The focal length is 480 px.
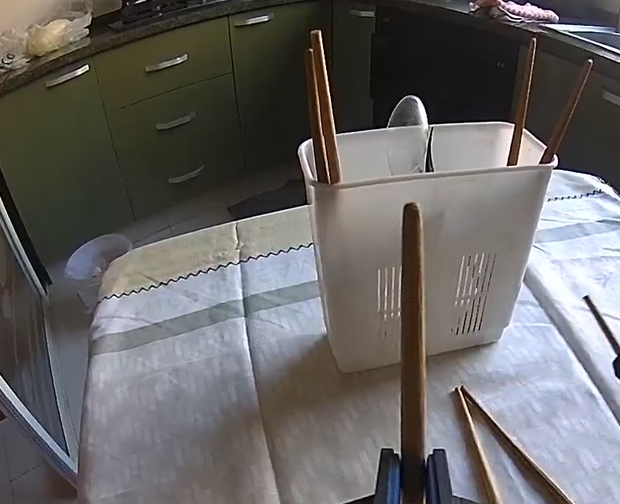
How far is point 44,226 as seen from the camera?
1.59m

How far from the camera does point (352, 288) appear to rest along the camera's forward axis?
11.45 inches

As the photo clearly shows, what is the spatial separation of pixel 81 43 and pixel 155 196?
0.66 metres

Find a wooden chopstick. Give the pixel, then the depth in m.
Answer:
(412, 319), 0.135 m

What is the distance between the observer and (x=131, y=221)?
177.9 centimetres

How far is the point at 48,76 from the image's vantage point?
1.33 m

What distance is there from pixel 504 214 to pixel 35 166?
1.62 meters

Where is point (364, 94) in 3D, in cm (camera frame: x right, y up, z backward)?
(17.6, 58.2, -171.3)

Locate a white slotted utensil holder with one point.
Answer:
(435, 248)

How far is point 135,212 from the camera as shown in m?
1.77

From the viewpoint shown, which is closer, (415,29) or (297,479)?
(297,479)

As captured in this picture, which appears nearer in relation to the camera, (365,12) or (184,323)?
(184,323)

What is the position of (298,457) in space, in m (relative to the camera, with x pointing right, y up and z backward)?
(-0.011, -0.131, -0.295)

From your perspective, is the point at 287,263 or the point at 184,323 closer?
the point at 184,323

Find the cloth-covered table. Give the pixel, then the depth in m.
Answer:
(195, 398), 0.343 m

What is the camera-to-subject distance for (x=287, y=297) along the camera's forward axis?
417 mm

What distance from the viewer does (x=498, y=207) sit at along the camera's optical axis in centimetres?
26.6

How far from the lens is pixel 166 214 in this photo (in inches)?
73.01

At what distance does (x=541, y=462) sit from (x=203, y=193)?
1.76 metres

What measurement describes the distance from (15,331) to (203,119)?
978mm
